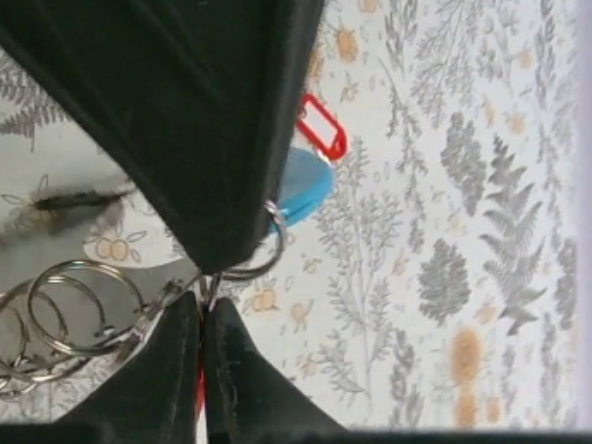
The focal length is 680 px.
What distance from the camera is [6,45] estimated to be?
108 mm

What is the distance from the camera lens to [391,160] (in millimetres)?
444

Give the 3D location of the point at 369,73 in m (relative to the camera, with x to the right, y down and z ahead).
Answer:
(0.044, -0.093, 0.430)

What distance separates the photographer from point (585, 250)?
648 millimetres

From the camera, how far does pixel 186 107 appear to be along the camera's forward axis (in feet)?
0.384

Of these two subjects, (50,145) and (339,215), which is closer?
(50,145)

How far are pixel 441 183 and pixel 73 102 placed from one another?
1.290ft

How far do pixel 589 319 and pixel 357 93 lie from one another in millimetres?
362

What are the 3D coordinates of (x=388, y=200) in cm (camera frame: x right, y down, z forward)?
(5.7, -1.4, 44.0)

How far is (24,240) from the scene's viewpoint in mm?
266

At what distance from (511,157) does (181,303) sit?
1.537 ft

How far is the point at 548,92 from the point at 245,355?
22.06 inches

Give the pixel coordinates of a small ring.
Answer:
[281, 236]

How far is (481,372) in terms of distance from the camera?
514 mm

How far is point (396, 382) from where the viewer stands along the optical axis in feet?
1.451

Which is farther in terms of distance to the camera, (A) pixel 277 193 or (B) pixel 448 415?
(B) pixel 448 415

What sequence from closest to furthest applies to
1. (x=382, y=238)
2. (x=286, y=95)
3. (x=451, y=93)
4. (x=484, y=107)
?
(x=286, y=95)
(x=382, y=238)
(x=451, y=93)
(x=484, y=107)

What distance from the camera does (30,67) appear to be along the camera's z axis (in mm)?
110
